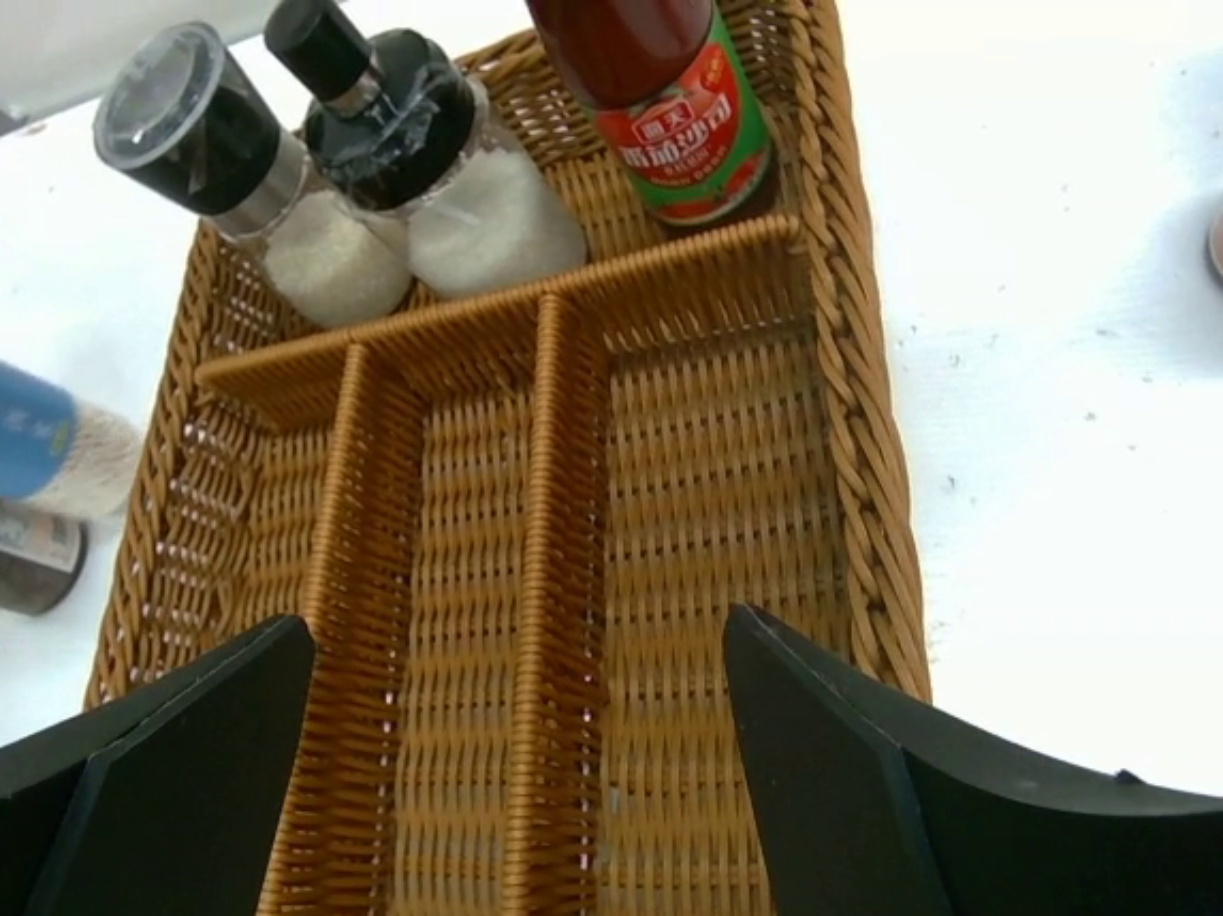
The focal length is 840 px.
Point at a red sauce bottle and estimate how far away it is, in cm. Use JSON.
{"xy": [652, 65], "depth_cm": 25.0}
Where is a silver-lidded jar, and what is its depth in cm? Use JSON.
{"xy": [186, 127], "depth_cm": 28.5}
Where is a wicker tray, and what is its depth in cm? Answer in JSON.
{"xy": [579, 831], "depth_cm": 25.2}
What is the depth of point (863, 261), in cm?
23.7
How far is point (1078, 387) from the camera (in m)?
0.260
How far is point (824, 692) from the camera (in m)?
0.100
